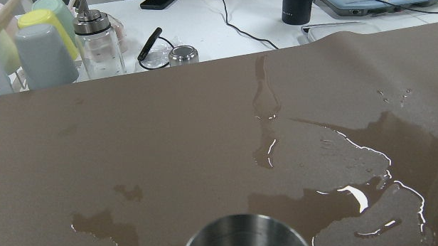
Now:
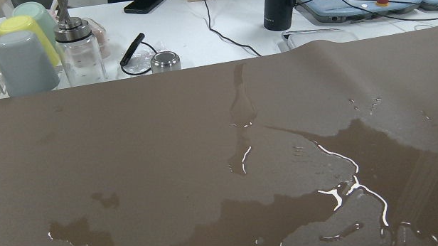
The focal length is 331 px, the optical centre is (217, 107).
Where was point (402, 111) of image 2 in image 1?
[435, 104]
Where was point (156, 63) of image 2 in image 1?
[174, 57]
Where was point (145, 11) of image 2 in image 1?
[161, 6]
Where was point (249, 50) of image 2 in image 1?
[268, 44]
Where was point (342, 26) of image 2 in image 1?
[363, 20]
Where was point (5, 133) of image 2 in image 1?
[26, 125]
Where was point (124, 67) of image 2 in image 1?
[141, 62]
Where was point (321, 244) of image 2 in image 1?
[355, 241]
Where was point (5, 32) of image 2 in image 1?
[25, 25]
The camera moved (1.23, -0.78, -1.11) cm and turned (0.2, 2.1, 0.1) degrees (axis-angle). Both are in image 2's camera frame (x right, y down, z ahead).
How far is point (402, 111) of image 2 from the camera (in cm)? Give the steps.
Match in image 1: (435, 104)
Lens distortion: small
With the camera's turn undone = (435, 104) rotated by (-0.2, -2.1, -0.1) degrees = (418, 105)
Parallax in x = 418 - 402 = 16 px
Pixels from centre = 418 - 217 = 201 px
Depth = (focal length × move right - pixels from centre × move ahead) / parallax = (331 × 1.23 - 201 × (-1.11)) / 16 = (407.13 - (-223.11)) / 16 = 630.24 / 16 = 39.4 cm
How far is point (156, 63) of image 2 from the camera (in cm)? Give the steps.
Match in image 1: (174, 57)
Lens distortion: small
With the camera's turn undone = (174, 57) rotated by (-0.2, -2.1, -0.1) degrees = (162, 58)
Parallax in x = 162 - 156 = 6 px, too small to triangulate
Estimated depth ≈ 62.3 cm
